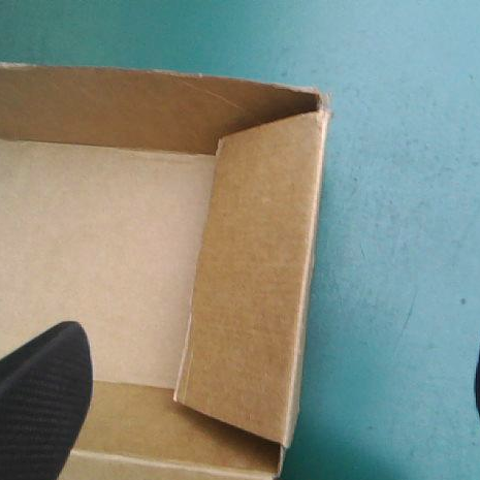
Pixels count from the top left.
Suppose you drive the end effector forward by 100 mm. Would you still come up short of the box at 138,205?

Yes

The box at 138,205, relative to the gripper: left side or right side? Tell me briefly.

Hmm, left.

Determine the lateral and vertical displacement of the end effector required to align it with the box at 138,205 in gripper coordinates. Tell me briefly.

You'd move 108 mm to the left and 53 mm down.

